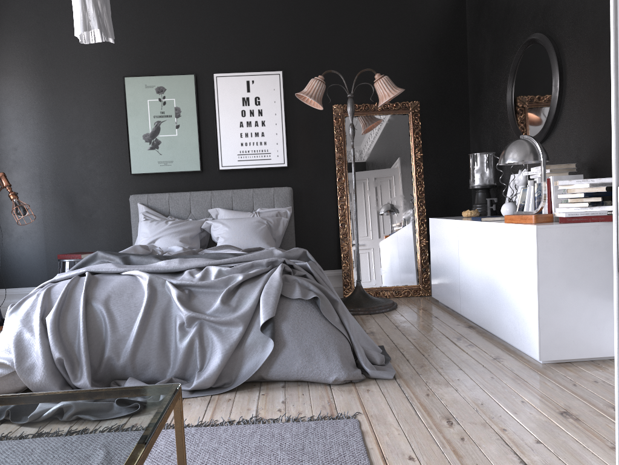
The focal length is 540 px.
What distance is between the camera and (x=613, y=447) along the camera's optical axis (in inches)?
88.5

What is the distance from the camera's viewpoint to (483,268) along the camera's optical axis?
4177 mm

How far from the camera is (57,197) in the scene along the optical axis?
19.6ft

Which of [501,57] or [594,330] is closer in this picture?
[594,330]

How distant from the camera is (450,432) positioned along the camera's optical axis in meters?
2.47

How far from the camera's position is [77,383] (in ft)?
10.1

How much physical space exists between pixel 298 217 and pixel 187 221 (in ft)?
4.20

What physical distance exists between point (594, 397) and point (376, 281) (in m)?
3.31

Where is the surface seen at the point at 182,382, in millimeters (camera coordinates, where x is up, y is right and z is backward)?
(-841, -767, -3231)

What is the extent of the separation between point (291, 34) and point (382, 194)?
6.72 feet

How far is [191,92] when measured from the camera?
5.92 m

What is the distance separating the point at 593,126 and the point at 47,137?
5.35m

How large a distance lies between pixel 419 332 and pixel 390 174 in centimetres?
225

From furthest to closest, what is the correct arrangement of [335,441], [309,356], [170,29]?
[170,29]
[309,356]
[335,441]

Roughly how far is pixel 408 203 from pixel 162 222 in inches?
106

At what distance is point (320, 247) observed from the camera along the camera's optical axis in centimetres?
615

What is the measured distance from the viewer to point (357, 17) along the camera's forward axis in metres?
6.00

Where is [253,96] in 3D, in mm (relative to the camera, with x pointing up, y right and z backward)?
(1627, -621, -5954)

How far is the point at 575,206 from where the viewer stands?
3.37 m

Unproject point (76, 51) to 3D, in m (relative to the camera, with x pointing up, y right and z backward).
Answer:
(2.10, -2.56, -5.88)

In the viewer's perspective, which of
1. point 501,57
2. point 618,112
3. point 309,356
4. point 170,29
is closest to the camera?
point 618,112

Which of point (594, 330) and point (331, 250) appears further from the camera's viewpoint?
point (331, 250)

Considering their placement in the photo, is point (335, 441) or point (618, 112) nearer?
point (618, 112)
